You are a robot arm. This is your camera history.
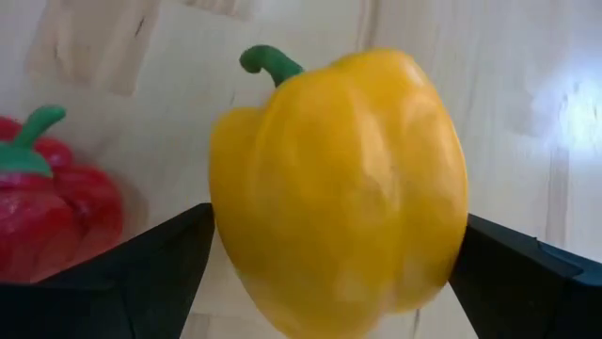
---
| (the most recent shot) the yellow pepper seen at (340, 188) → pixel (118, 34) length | 0.127 metres |
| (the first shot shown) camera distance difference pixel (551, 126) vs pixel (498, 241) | 0.092 metres |
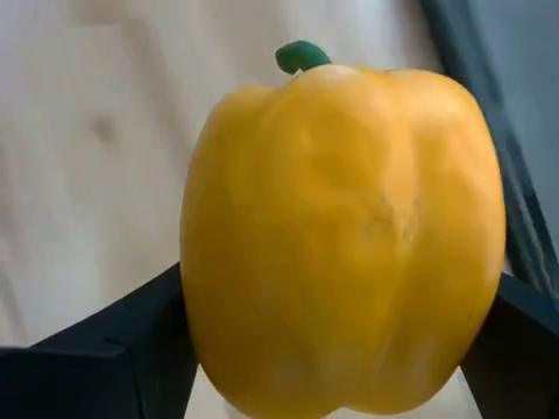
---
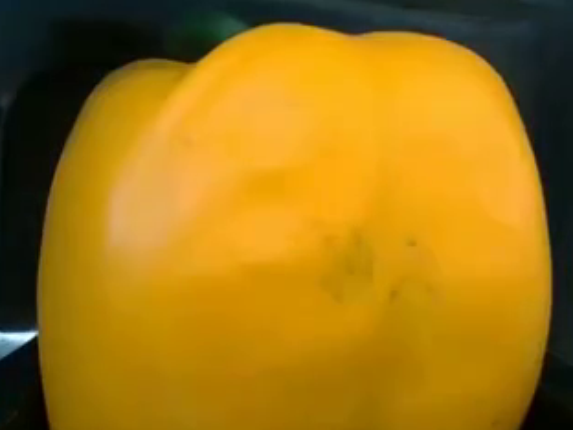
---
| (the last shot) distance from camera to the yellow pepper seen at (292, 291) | 0.070 metres |
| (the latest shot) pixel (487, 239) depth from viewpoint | 0.077 metres |
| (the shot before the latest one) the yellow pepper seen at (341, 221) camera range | 0.068 metres |
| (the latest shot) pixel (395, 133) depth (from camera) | 0.075 metres |
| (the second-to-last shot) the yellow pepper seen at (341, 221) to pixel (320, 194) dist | 0.006 metres |
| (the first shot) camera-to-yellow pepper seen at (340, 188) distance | 0.070 metres |
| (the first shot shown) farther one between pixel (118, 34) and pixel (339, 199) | pixel (118, 34) |
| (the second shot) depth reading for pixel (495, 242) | 0.075 metres |
